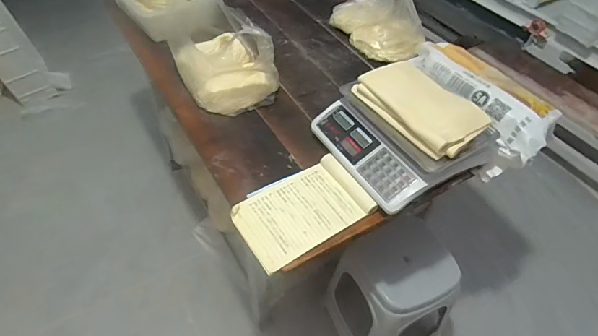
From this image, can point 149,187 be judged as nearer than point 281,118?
No

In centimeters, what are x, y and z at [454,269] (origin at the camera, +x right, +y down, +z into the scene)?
(46.9, 30.3, 124.3)

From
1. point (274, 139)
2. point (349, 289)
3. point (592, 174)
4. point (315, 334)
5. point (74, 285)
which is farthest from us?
point (592, 174)

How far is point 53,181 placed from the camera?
190.1cm

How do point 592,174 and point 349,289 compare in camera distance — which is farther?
point 592,174

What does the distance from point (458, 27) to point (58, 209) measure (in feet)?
7.992

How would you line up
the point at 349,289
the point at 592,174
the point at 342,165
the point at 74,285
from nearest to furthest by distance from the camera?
the point at 342,165 → the point at 349,289 → the point at 74,285 → the point at 592,174

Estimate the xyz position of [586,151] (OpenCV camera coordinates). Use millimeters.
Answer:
(1447, -84, 2029)

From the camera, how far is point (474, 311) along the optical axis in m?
1.627

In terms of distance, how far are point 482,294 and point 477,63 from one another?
952 millimetres

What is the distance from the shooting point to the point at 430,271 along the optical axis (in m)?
1.234

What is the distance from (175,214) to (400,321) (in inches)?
41.45

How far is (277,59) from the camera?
4.412ft

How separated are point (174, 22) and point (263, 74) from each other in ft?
1.000

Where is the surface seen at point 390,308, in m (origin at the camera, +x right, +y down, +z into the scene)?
(0.258, 0.395, 1.174)

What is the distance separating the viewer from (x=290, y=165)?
1.038 m

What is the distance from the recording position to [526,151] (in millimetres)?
1008

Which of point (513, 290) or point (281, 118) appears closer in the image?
point (281, 118)

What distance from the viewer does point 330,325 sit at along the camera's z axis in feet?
4.886

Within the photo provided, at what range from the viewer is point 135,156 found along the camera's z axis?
196.8 cm

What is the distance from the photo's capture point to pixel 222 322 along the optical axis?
1.516 m

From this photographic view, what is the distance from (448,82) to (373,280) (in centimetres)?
60.5

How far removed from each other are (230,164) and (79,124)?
1.333m
